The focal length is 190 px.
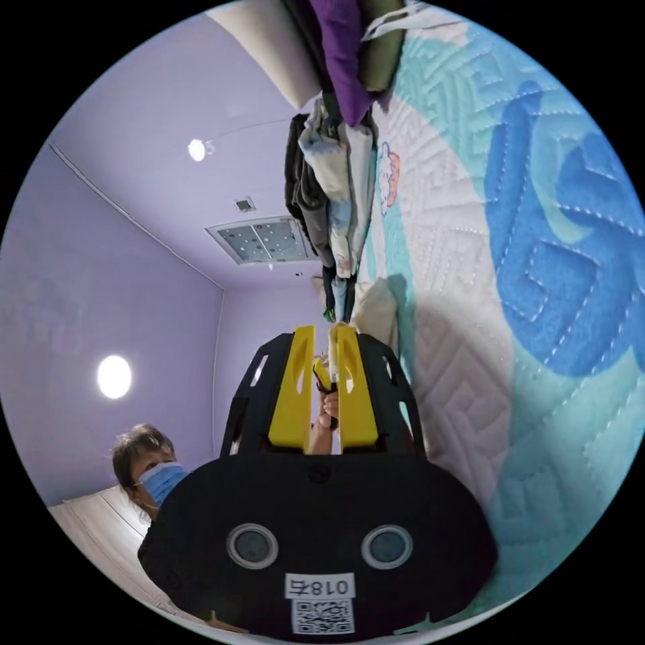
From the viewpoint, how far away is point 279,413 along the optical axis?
67 mm

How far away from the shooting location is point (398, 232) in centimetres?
11.7

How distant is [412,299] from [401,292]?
0.020 metres

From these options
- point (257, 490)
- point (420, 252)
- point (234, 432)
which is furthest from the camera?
point (420, 252)

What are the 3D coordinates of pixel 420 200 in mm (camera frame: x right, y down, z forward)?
(50, -66, 78)

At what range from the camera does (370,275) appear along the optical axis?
228 mm

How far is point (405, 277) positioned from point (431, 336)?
0.156ft

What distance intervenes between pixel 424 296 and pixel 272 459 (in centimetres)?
9.5

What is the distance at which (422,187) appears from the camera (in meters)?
0.072

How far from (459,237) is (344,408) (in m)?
0.078

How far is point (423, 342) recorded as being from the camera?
0.089 metres

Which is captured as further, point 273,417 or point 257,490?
point 273,417

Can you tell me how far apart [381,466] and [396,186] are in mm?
157

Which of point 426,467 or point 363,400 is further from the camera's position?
point 363,400

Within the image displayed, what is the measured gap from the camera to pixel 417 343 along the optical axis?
0.313 feet

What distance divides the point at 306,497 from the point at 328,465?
0.011m

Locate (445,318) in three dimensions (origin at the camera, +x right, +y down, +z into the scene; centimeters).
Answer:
(5.0, -0.4, 6.9)

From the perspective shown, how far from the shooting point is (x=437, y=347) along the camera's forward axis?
75 mm

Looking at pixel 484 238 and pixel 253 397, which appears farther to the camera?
pixel 253 397

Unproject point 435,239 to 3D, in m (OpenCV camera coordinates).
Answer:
(0.050, -0.040, 0.071)

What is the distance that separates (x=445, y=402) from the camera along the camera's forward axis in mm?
65

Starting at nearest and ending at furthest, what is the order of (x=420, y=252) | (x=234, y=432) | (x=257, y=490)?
1. (x=257, y=490)
2. (x=234, y=432)
3. (x=420, y=252)

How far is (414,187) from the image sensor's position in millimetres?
81
